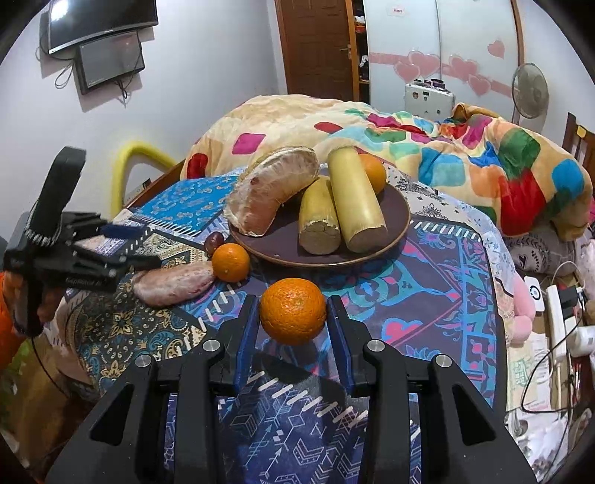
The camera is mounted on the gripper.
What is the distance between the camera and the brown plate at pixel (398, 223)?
The range from the camera to the brown plate at pixel (398, 223) is 20 cm.

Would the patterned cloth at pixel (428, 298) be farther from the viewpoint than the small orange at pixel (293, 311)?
Yes.

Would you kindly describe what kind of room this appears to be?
It appears to be a bedroom, with a bed and a wardrobe decorated with pink hearts in the background.

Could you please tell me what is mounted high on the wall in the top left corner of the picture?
It is a flat, dark screen that looks like a television or monitor.

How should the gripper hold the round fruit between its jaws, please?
Please close the jaws gently on opposite sides of the fruit, using just enough force to hold it without bruising the peel.

